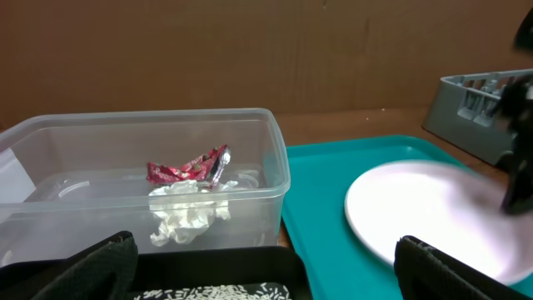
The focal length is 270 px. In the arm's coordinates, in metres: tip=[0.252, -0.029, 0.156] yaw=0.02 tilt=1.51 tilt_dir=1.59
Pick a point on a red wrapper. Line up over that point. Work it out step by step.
Red wrapper: at (163, 175)
Spot straight below the gripper: below the picture
Error right in the picture ≈ -0.130 m
Error up in the picture ≈ 0.217 m
Picture right, in the arm's axes = (cos(yaw), sin(yaw)) = (cos(0.02), sin(0.02)) = (1.000, 0.020)
Picture up, in the arm's axes = (-sin(yaw), cos(yaw)) = (-0.020, 1.000)
Move = error right × picture right + error up × picture up = -0.130 × (1.000, 0.020) + 0.217 × (-0.020, 1.000) = (-0.134, 0.214) m
Target = tip + move = (0.252, -0.029) + (-0.134, 0.214) = (0.118, 0.185) m
Length of the move = √((-0.134)² + 0.214²) = 0.252 m
Lined up to begin with (within 0.02 m)? 0.252 ≥ 0.02, so no
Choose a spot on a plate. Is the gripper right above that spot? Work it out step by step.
Plate: at (426, 200)
Spot straight below the gripper: below the picture
Error right in the picture ≈ 0.210 m
Error up in the picture ≈ 0.206 m
Picture right, in the arm's axes = (cos(yaw), sin(yaw)) = (cos(0.02), sin(0.02)) = (1.000, 0.020)
Picture up, in the arm's axes = (-sin(yaw), cos(yaw)) = (-0.020, 1.000)
Move = error right × picture right + error up × picture up = 0.210 × (1.000, 0.020) + 0.206 × (-0.020, 1.000) = (0.206, 0.210) m
Target = tip + move = (0.252, -0.029) + (0.206, 0.210) = (0.458, 0.181) m
Length of the move = √(0.206² + 0.210²) = 0.294 m
Lined up (within 0.02 m)? 0.294 ≥ 0.02, so no
